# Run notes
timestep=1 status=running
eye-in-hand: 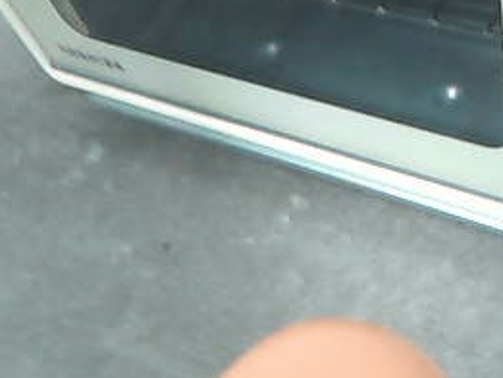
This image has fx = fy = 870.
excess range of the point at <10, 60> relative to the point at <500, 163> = 21.2cm.
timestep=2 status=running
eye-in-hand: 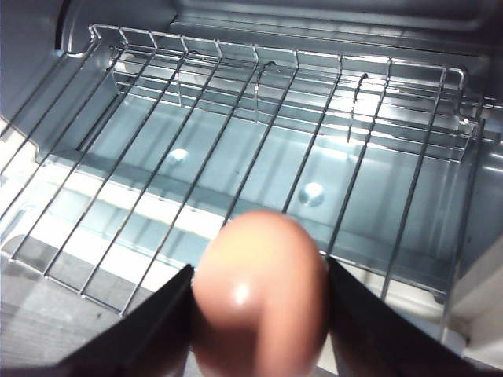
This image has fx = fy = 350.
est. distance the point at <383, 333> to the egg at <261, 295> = 3.0cm.
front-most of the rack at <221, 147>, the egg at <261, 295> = The egg.
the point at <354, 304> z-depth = 8.9cm.
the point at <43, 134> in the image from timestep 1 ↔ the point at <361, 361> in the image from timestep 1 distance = 42.7cm.
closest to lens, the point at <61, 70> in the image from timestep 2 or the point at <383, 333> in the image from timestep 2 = The point at <383, 333> in the image from timestep 2.
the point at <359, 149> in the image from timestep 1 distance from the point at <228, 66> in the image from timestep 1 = 7.0cm.
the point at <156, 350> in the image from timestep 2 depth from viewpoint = 8.2cm.
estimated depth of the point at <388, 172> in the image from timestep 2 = 22.7cm.
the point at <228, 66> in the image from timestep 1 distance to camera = 39.6cm.
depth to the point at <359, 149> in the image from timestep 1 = 38.4cm.
